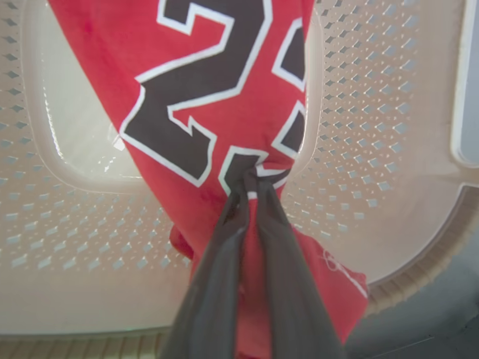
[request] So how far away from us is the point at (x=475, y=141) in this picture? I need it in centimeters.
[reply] 28.1 centimeters
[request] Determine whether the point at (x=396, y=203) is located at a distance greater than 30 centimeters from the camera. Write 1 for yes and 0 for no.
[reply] 0
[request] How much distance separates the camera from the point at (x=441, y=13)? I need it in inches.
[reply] 4.9 inches
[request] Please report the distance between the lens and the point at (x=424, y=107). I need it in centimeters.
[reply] 14.3 centimeters
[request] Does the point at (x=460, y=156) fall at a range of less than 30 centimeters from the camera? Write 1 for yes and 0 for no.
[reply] 1
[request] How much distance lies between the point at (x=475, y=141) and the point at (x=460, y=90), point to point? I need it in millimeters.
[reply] 237 millimeters
